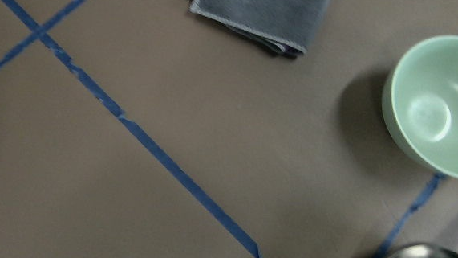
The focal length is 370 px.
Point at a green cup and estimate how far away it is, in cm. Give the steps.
Pixel: (426, 88)
Edge pixels: (425, 40), (425, 165)
Size in the image = 165 - 40 = 125 px
Real size: about 11.7 cm
Depth = focal length * real size / size in the image = 370 * 11.7 / 125 = 34.6 cm
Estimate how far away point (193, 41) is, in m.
0.385
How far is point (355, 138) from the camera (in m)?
0.371
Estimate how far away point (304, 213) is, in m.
0.349
